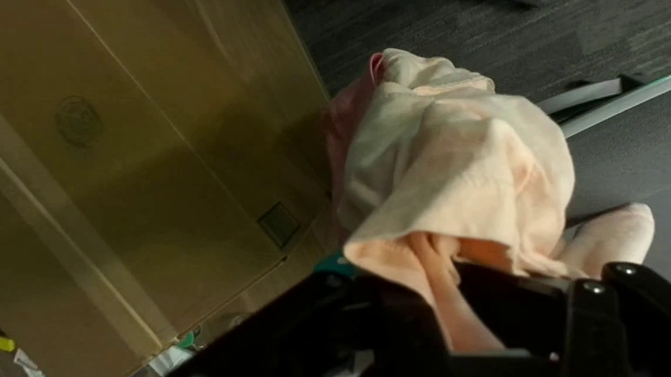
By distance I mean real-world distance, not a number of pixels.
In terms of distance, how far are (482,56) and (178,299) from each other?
46.39 inches

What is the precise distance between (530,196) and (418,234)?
41mm

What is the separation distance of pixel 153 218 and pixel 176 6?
34.1 centimetres

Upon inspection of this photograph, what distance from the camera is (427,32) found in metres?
1.33

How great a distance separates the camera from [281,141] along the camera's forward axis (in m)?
0.63

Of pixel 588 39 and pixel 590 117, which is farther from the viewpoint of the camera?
pixel 588 39

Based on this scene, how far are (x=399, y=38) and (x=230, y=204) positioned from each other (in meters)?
1.09

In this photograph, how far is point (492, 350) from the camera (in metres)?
0.10

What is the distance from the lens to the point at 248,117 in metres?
0.58

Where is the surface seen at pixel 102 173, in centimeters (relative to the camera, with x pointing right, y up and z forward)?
(-23.4, 1.5, 43.3)

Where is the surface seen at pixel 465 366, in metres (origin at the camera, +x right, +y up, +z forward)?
(0.027, -0.037, 0.091)

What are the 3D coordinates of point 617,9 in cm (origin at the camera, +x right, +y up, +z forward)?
(78.9, 50.3, 123.1)

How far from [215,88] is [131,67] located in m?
0.15

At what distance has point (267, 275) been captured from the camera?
430 millimetres

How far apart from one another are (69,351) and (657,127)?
23.72 inches

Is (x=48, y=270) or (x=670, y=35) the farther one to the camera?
(x=670, y=35)

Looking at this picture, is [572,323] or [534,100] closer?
[572,323]

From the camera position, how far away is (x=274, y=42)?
640mm

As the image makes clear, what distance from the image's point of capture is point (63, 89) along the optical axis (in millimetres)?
418

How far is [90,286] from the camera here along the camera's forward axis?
47.0cm

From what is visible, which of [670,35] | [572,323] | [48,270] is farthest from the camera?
[670,35]

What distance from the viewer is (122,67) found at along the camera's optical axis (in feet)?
1.31

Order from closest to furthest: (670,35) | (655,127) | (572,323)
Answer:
(572,323) → (655,127) → (670,35)
